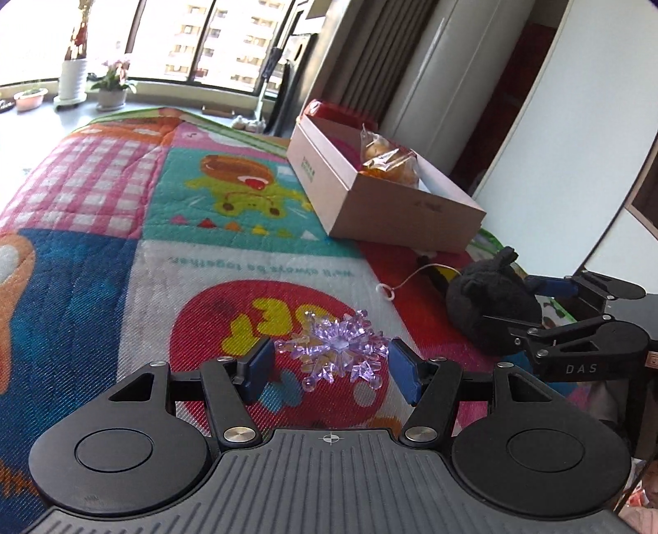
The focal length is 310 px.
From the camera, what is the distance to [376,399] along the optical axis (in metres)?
0.17

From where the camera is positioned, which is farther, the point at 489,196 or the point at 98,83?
the point at 98,83

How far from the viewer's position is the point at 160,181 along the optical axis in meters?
0.26

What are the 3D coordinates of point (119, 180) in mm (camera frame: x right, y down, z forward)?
(-198, -85, 230)

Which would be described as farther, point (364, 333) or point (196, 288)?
point (196, 288)

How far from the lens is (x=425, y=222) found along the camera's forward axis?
0.32 meters

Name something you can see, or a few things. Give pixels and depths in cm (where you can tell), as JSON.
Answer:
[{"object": "ring", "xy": [391, 297]}, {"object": "purple crystal snowflake", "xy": [335, 349], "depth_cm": 15.2}, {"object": "colourful mat", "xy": [123, 247], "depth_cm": 17.9}]

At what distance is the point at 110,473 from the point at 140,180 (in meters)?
0.28

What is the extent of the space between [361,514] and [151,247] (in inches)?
8.19

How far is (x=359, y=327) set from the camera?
0.16 m

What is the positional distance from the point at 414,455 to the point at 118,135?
0.43 m

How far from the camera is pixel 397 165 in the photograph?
318mm

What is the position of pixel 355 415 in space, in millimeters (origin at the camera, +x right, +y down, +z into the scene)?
(14, 79, 156)

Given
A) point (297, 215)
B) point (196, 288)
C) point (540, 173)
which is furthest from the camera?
point (540, 173)

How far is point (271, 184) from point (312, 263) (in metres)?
0.14

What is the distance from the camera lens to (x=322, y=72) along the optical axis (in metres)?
1.01

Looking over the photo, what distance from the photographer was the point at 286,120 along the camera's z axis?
1.43 m

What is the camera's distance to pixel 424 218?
0.31m
